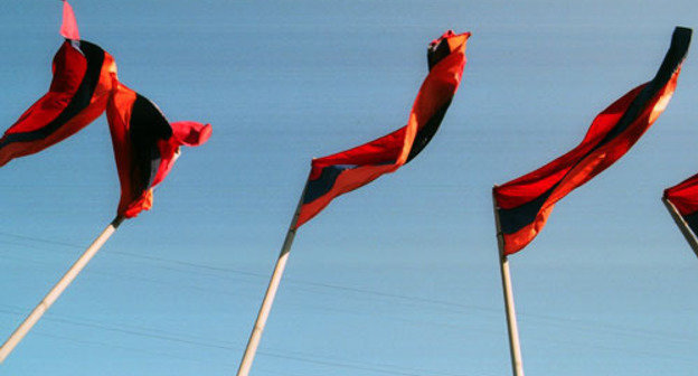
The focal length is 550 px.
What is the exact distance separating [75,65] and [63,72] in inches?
11.9

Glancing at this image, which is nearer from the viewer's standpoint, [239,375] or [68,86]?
[239,375]

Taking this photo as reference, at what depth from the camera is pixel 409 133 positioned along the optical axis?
28.0ft

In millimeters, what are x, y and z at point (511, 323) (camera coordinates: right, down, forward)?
(2459, 2053, 8250)

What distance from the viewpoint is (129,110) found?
32.7 ft

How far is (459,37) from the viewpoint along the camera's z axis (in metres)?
9.11

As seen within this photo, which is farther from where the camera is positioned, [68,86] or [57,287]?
[68,86]

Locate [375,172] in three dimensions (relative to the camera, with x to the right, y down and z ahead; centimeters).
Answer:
(45, -26, 927)

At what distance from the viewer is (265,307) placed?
805 centimetres

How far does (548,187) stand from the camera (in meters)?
10.1

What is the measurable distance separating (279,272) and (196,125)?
316 centimetres

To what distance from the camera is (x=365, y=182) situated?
30.6ft

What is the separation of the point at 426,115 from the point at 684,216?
525 centimetres

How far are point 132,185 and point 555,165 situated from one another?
778 cm

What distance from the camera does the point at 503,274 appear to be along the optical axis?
29.7 ft

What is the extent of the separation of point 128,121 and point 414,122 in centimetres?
520

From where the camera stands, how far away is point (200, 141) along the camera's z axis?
9477 millimetres

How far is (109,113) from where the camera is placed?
9992mm

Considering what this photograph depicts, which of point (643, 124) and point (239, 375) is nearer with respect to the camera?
point (239, 375)

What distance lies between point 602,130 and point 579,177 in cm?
153

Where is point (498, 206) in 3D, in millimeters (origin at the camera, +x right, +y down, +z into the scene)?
(2856, 353, 10445)
